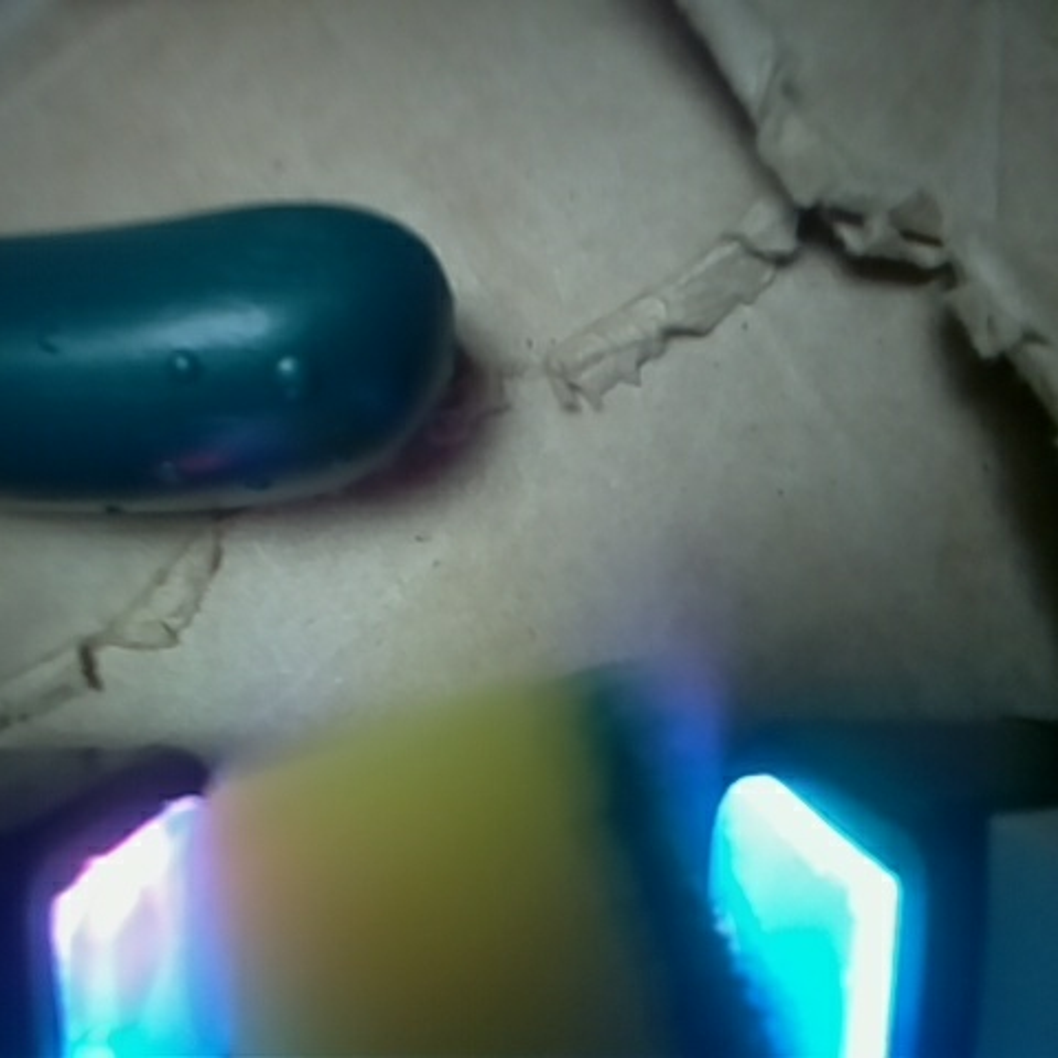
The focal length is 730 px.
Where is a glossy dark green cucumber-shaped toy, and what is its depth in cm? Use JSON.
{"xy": [104, 340], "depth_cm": 4.7}
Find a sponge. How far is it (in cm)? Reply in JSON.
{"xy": [433, 882], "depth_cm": 6.2}
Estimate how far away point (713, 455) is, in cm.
6.3
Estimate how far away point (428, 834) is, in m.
0.06
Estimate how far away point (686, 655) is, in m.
0.06
